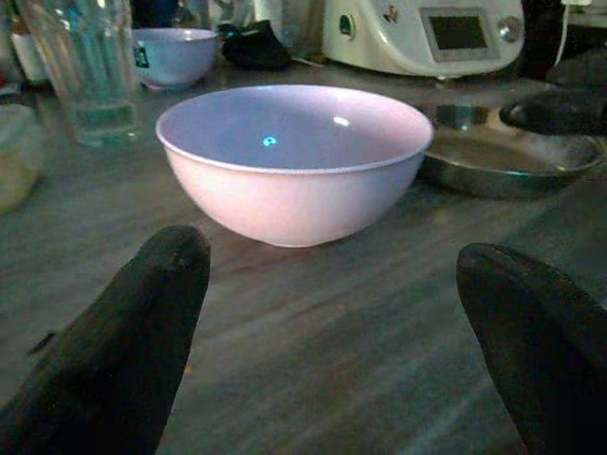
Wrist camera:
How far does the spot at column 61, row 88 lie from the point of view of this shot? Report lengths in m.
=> 0.30 meters
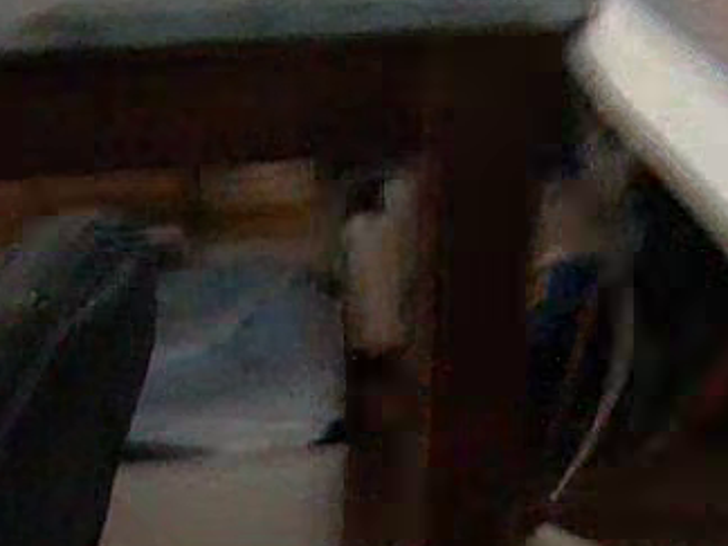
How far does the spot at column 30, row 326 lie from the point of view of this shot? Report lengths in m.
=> 0.07 meters
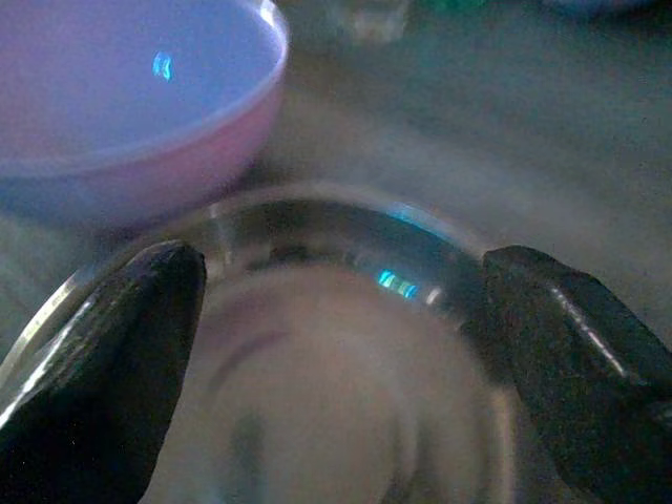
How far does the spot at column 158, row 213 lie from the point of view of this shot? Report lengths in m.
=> 0.16 meters
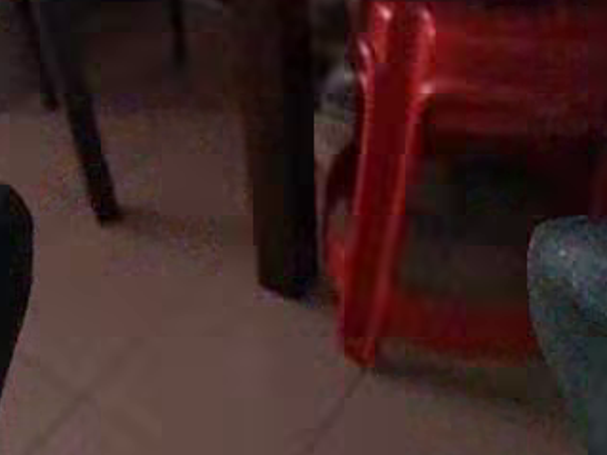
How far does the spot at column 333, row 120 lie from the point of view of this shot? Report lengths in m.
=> 1.16 meters
